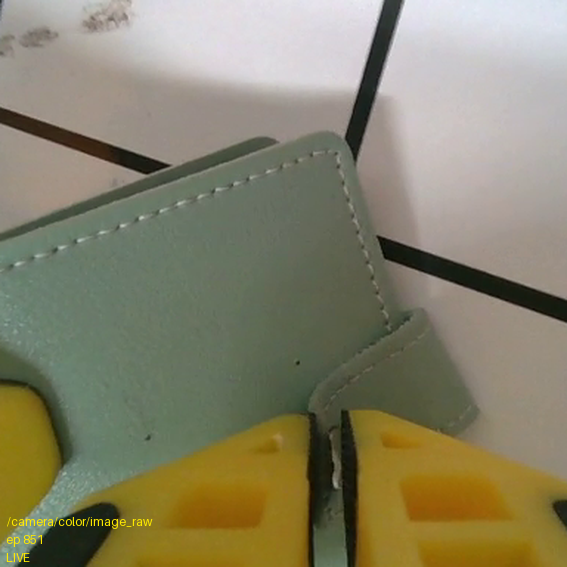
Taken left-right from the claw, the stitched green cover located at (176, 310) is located 2.4 cm to the left.
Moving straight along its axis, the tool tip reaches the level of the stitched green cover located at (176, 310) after 0.6 cm.
